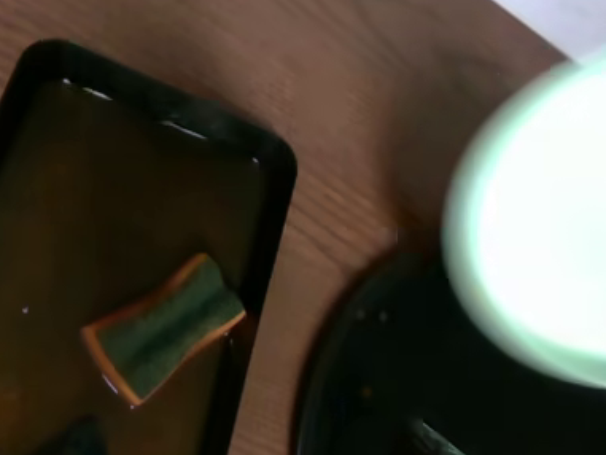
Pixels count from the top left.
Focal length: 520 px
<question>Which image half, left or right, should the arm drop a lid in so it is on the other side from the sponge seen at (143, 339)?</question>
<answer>Right</answer>
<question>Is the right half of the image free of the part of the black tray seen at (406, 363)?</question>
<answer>No</answer>
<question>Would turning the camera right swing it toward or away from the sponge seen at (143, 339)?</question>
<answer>Away from</answer>
